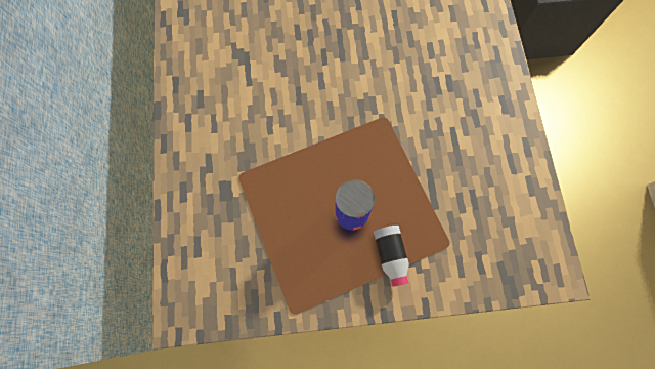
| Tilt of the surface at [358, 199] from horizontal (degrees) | 0 |
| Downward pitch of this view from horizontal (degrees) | 73 |
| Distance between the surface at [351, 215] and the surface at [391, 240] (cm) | 10.7 |
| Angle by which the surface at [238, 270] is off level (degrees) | 0 |
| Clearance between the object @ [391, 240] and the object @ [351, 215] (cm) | 2.3 |
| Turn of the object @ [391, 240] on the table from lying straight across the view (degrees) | 77 |
